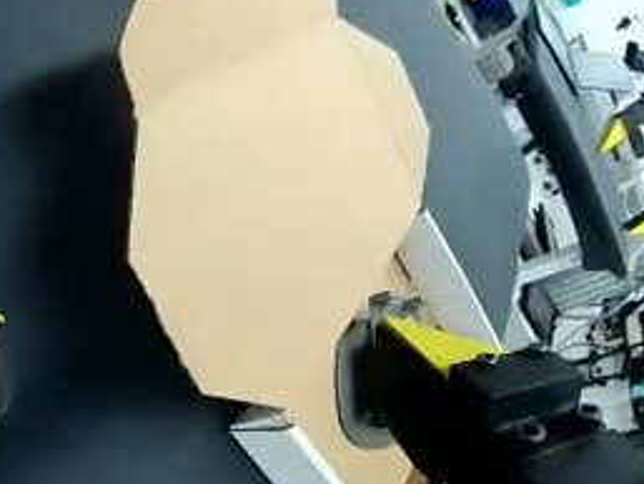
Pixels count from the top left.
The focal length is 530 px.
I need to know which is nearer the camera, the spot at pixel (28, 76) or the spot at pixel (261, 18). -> The spot at pixel (28, 76).
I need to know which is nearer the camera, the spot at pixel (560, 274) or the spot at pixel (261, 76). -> The spot at pixel (261, 76).
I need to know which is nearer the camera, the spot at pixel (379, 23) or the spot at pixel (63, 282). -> The spot at pixel (63, 282).
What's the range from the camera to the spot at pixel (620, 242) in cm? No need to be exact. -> 141 centimeters.
